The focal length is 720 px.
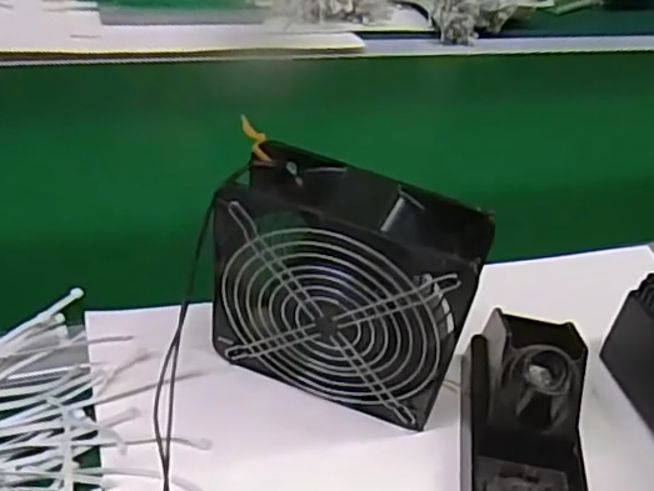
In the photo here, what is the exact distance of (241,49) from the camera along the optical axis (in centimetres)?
87.1

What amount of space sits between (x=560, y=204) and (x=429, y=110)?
385mm

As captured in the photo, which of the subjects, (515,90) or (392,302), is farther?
(515,90)

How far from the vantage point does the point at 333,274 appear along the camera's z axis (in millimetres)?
401

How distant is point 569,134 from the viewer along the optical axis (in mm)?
1606

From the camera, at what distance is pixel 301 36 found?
2.913 ft

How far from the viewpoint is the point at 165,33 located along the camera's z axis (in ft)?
2.857

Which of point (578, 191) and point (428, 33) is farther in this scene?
point (578, 191)

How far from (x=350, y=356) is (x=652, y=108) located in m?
1.308

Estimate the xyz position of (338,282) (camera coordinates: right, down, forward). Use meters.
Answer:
(0.006, 0.021, 0.403)

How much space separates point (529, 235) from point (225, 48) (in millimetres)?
1098

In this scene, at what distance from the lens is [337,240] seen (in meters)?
0.388

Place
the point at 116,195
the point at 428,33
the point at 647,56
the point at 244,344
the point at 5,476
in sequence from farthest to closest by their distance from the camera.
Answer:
the point at 647,56 → the point at 116,195 → the point at 428,33 → the point at 244,344 → the point at 5,476

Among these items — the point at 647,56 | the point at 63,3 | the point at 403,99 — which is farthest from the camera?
the point at 403,99

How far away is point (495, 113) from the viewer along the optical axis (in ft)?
5.360

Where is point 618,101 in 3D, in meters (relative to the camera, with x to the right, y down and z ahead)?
(0.622, -0.306, 1.535)

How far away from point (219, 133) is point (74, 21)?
0.502m

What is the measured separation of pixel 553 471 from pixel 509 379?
0.069 metres

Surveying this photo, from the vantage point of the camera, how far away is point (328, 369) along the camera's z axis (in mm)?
444

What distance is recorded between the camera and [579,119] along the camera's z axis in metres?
1.584

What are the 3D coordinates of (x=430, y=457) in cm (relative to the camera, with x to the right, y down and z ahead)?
(6.5, 13.4, 44.7)

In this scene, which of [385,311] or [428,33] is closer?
[385,311]

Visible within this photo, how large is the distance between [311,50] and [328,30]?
4.9 centimetres
